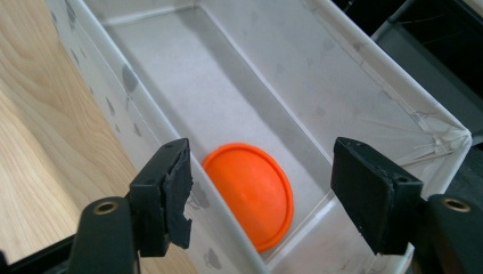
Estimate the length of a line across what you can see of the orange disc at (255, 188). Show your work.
Actual size ≈ 15.2 cm
Edge pixels: (227, 144), (285, 234)
Size in pixels = √((285 − 227)² + (234 − 144)²) = 107 px
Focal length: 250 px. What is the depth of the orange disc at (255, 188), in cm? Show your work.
Depth = focal length × actual size / size in pixels = 250 × 15.2 / 107 = 35.5 cm
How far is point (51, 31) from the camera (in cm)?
38.4
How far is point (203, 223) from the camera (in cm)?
17.7
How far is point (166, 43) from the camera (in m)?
0.439
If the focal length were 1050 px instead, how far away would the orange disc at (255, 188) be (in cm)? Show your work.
Depth = focal length × actual size / size in pixels = 1050 × 15.2 / 107 = 149.2 cm
